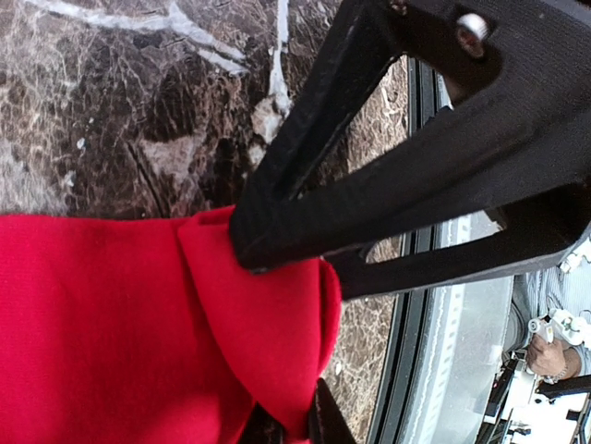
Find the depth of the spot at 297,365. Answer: Roughly 8.0cm
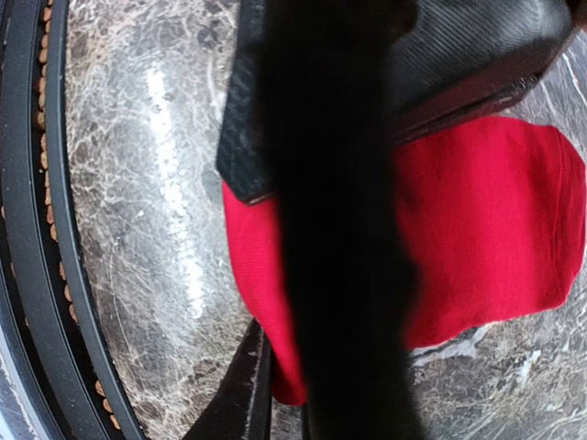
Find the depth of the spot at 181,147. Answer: Roughly 9.9cm
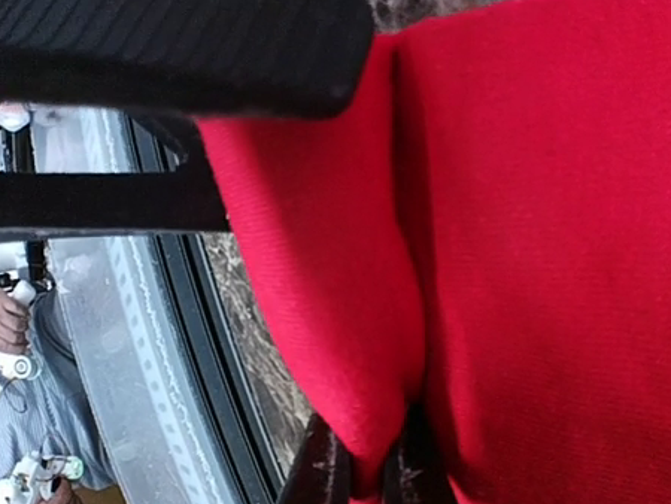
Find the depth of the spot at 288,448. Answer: Roughly 13.7cm
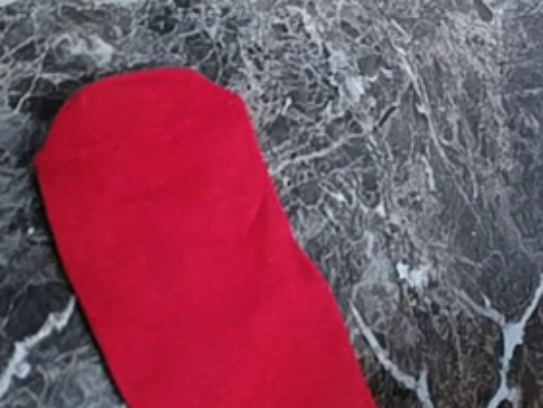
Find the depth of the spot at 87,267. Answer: Roughly 18.3cm
